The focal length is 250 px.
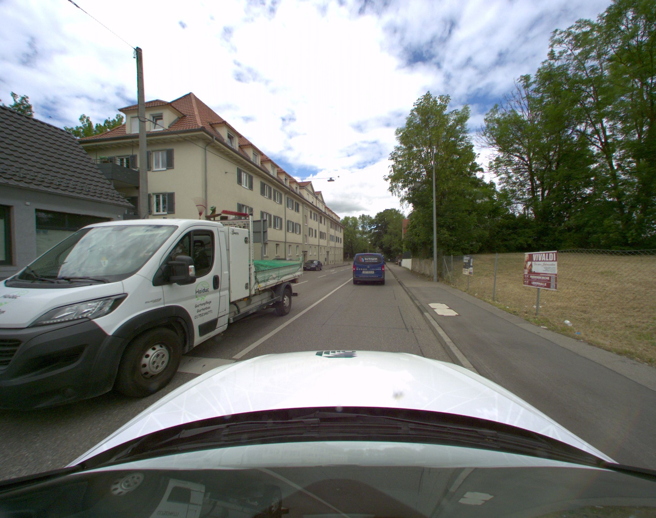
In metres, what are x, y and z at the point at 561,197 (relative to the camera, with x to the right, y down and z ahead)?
(17.13, -4.45, 18.39)

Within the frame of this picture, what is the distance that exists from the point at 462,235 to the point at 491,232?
17.4ft

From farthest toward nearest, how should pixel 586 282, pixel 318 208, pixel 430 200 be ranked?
pixel 318 208 → pixel 430 200 → pixel 586 282

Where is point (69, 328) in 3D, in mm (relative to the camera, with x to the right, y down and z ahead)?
(-2372, 633, 2211)

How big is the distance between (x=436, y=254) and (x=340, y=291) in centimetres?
740

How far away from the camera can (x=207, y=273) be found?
12.1ft

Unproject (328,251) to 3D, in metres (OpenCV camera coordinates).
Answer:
(-0.96, -1.29, 52.26)

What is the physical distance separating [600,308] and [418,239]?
49.2 ft

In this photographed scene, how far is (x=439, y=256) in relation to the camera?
16.1 metres

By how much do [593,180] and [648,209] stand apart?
3563mm

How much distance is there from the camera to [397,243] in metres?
59.6

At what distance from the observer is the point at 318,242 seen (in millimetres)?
44995

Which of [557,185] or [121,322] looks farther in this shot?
[557,185]

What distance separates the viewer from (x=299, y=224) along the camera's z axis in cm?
3472

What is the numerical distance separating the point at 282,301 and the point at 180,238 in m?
3.11

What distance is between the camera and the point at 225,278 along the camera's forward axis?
4112 millimetres

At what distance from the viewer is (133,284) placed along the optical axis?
2.66 m

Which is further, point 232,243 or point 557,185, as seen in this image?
point 557,185

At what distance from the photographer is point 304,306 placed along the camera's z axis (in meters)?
7.63

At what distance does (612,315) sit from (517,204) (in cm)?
2079

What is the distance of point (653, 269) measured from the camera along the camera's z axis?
8340 millimetres

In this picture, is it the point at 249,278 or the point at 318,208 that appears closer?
the point at 249,278

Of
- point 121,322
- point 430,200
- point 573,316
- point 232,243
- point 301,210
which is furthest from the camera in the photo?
point 301,210
